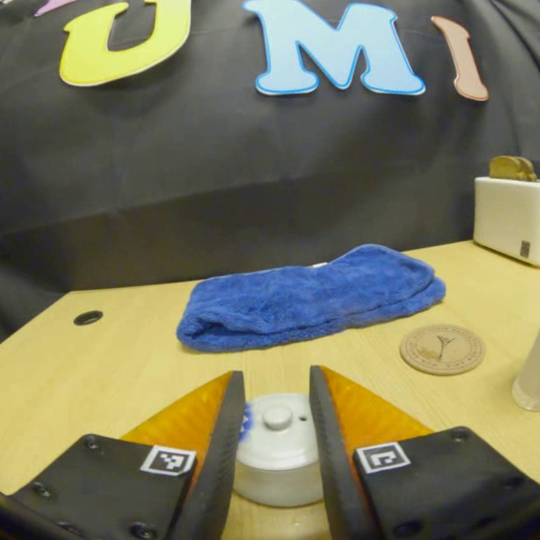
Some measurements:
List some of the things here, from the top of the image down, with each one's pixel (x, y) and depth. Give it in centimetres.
1. blue towel: [368, 285]; 39.0 cm
2. round wooden coaster: [442, 349]; 25.7 cm

